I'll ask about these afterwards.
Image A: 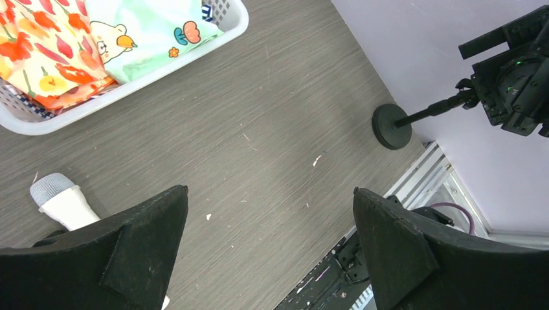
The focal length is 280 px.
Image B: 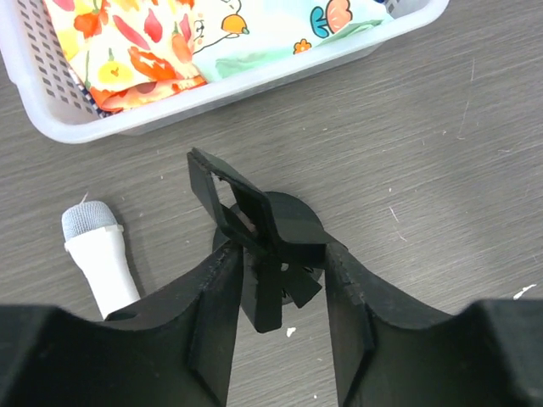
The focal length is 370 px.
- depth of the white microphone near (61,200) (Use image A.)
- 13.6 inches.
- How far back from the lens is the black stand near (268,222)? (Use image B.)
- 5.8 inches.
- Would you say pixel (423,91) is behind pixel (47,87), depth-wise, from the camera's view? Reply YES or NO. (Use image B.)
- YES.
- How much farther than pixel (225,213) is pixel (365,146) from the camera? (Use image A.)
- 5.8 inches.
